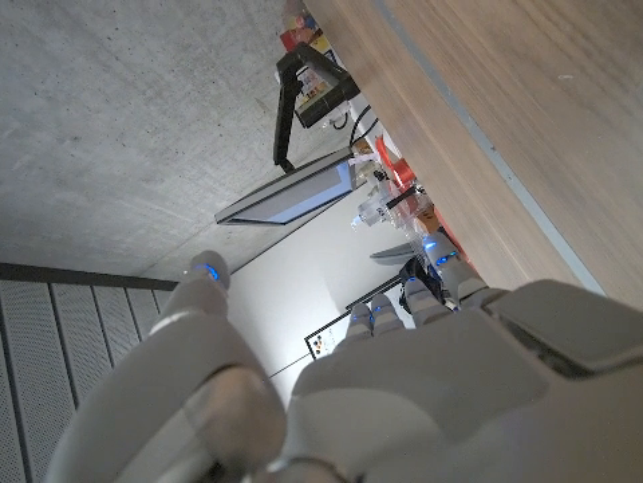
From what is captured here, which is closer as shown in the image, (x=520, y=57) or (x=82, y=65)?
(x=520, y=57)

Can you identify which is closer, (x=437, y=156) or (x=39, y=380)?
(x=437, y=156)

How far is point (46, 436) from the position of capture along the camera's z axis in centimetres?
113.9

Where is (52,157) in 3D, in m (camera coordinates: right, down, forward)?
(-0.924, -0.262, 1.067)

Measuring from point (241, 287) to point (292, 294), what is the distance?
45.7cm

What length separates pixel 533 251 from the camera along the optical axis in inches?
10.59

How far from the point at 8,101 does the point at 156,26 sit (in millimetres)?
453

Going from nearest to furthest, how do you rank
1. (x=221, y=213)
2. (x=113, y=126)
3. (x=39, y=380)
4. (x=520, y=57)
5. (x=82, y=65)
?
(x=520, y=57) → (x=221, y=213) → (x=82, y=65) → (x=113, y=126) → (x=39, y=380)

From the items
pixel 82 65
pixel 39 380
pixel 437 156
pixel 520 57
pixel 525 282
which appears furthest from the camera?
pixel 39 380

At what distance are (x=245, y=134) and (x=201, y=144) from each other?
200 mm

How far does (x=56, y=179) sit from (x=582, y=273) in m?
1.505

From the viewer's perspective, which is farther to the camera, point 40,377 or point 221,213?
point 40,377

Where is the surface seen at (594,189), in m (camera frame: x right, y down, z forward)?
(0.157, -0.027, 0.167)

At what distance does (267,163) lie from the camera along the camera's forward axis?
165.3 cm

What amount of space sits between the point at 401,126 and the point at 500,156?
0.243 meters

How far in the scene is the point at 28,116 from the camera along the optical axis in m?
0.934

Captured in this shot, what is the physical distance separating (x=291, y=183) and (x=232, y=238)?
4.955 ft

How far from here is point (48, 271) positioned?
1470mm

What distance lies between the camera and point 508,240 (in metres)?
0.308

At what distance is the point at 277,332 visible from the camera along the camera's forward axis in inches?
91.65

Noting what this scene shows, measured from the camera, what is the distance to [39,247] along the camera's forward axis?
1352 millimetres

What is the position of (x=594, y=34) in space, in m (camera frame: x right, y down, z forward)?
(0.117, -0.081, 0.127)

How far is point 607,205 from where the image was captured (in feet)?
0.537
